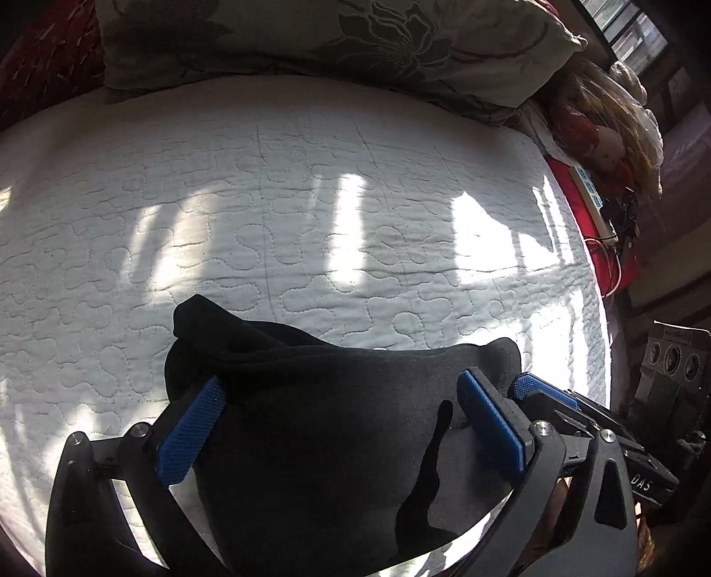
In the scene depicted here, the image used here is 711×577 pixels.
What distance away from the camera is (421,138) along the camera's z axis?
260 mm

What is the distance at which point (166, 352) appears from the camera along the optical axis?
125 mm

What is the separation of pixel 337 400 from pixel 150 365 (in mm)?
105

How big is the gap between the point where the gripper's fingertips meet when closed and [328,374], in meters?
0.010

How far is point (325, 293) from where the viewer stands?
6.51 inches

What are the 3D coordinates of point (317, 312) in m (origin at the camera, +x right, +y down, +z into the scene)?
(-0.014, 0.013, 0.160)

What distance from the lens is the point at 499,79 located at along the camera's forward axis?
0.255m

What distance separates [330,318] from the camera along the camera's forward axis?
0.162 meters

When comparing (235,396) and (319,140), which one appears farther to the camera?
(319,140)

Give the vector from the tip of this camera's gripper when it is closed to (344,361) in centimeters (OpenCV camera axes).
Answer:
(0.1, 0.1, 0.5)

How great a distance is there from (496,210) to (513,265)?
66mm

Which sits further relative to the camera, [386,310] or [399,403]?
[386,310]

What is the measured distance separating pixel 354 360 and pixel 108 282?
0.518ft

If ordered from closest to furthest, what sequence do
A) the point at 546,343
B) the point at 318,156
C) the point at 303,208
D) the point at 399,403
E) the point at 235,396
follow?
the point at 235,396, the point at 399,403, the point at 303,208, the point at 318,156, the point at 546,343

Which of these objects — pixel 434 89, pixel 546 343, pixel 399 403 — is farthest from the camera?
pixel 434 89

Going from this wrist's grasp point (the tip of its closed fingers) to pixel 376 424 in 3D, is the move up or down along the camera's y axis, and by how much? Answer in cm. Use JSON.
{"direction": "down", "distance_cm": 3.6}

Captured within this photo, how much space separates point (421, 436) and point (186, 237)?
0.186 meters

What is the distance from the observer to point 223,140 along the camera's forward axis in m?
0.183

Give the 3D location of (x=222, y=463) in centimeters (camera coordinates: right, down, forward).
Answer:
(-5.8, 8.4, 10.4)

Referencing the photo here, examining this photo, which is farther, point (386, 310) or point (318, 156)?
point (318, 156)

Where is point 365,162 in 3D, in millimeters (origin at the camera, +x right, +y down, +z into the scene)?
(20, -109, 214)

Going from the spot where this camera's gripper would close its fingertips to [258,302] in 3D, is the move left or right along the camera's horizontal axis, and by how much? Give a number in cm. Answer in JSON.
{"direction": "left", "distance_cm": 4.7}

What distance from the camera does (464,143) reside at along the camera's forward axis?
0.294 metres

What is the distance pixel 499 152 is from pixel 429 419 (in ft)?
1.276

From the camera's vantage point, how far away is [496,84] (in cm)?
26.6

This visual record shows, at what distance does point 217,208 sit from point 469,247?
8.13 inches

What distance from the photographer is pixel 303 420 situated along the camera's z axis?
12.2 centimetres
